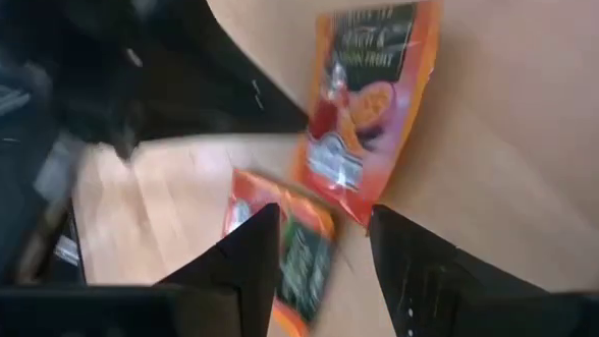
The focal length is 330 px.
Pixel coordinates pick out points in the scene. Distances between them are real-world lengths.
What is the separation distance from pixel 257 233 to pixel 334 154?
0.06m

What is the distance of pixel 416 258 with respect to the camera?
72 mm

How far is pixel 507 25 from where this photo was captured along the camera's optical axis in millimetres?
97

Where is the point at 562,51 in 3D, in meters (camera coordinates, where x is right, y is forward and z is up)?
(0.070, 0.088, 0.031)

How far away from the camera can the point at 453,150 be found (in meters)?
0.11

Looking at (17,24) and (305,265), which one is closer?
(17,24)

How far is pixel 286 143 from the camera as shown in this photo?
16.4 centimetres

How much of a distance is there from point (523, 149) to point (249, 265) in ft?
0.27

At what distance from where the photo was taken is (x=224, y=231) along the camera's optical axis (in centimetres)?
20.4

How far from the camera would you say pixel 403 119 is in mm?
112

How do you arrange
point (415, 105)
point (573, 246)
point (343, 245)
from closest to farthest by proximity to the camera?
point (573, 246)
point (415, 105)
point (343, 245)

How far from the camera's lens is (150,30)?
0.11 m

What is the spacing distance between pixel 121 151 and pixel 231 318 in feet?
0.29

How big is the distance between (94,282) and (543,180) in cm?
49.4

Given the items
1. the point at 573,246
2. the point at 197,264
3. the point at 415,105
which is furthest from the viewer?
the point at 415,105

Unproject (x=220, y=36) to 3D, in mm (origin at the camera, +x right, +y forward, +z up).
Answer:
(-31, 130, 53)

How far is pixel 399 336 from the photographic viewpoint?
0.08 m

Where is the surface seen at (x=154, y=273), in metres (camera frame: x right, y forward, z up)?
(-0.126, 0.283, -0.091)

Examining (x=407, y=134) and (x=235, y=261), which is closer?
(x=235, y=261)

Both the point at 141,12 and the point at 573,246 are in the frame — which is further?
the point at 141,12

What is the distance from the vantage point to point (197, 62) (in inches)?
4.86

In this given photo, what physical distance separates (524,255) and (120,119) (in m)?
0.13

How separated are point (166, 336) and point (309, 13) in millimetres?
150
